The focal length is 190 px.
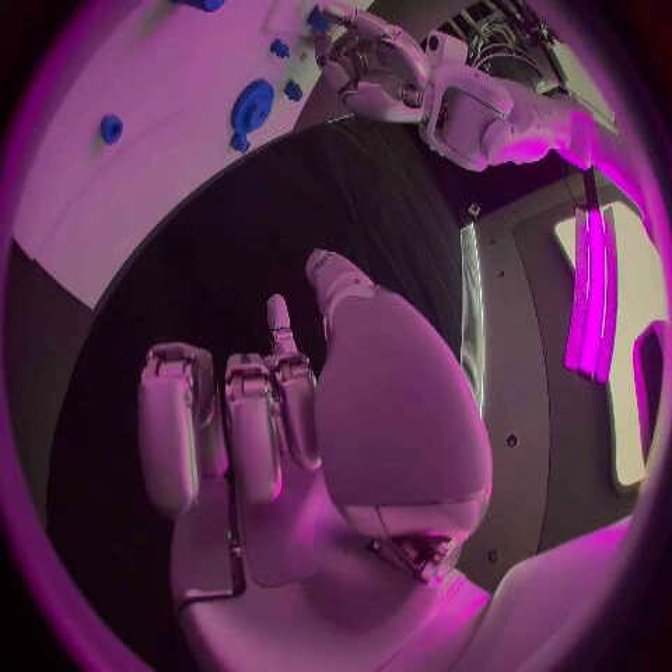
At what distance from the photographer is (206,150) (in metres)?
0.148

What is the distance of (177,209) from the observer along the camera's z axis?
0.168 meters

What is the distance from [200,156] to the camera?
0.146 metres

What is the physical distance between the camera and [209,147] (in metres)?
0.149
